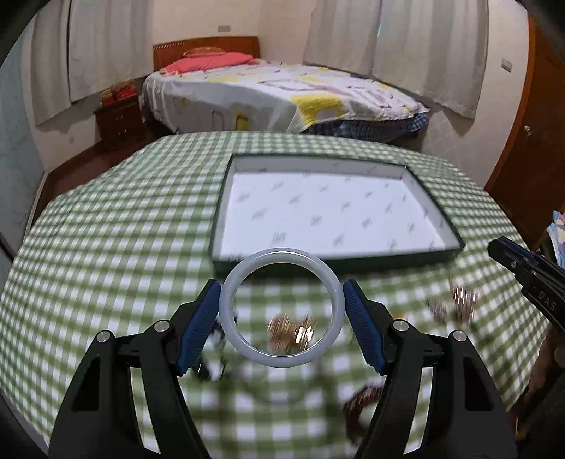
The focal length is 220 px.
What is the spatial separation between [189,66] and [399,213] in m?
2.058

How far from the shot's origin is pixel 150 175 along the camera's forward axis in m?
0.352

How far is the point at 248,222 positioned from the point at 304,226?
0.235ft

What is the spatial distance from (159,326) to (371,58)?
2096 mm

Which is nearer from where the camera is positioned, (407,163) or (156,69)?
(407,163)

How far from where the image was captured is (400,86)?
1254 mm

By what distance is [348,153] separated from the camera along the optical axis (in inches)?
18.92

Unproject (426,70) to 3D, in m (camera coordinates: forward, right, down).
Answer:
(0.995, 1.041, -1.142)

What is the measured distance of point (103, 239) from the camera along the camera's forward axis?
0.235m

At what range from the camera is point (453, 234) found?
0.247m

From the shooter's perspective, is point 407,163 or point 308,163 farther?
point 407,163

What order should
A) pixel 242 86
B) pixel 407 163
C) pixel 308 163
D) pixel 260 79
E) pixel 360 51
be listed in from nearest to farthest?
1. pixel 308 163
2. pixel 407 163
3. pixel 242 86
4. pixel 260 79
5. pixel 360 51

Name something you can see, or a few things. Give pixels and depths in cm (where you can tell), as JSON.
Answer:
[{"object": "red bracelet", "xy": [360, 399]}, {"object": "pale white bangle", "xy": [243, 272]}, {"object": "green checked tablecloth", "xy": [106, 248], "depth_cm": 22.6}, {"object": "shallow white-lined tray", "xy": [455, 243]}]

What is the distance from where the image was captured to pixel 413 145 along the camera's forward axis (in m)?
1.502

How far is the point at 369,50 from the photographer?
4.106ft

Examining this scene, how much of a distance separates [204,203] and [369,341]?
282mm

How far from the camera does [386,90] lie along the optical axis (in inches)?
45.60

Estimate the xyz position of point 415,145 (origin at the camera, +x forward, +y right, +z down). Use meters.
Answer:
(1.492, 1.113, -0.690)
